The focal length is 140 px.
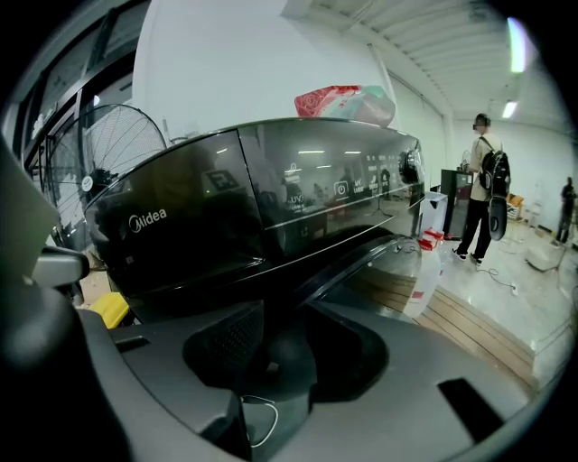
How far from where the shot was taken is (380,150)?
0.473 feet

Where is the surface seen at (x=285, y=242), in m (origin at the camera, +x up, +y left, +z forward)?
(-0.009, 0.000, 0.134)

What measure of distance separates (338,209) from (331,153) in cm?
5.9

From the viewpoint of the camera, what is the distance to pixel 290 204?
125 millimetres

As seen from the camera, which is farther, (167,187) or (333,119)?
(333,119)

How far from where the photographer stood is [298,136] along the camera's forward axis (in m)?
0.11

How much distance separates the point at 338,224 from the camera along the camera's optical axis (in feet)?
0.48

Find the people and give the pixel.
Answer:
(479, 185)

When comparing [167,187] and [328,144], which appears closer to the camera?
[167,187]

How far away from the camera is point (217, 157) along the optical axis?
96mm

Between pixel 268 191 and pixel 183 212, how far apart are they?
76 mm

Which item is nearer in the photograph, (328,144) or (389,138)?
(328,144)

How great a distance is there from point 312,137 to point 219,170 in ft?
0.30

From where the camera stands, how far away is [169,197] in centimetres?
9.2

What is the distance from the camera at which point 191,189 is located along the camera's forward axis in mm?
97

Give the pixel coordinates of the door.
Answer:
(384,256)

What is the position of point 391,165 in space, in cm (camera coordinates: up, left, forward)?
(10.0, -15.4, 15.8)

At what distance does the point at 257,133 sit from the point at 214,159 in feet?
0.14

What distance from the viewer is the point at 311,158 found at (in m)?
0.12
